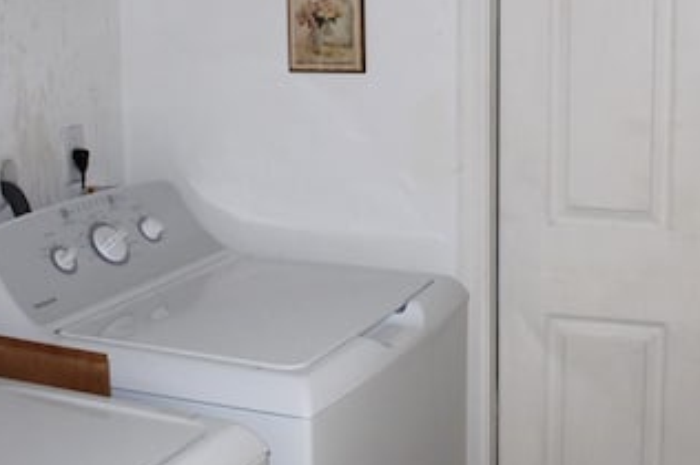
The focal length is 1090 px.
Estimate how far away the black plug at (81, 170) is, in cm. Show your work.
Endpoints: (79, 146), (80, 193)
True size ≈ 9.5 cm
Size in the image = √((80 - 79)² + (193 - 146)²) = 47 px
Depth = focal length × true size / size in the image = 1090 × 9.5 / 47 = 220.3 cm
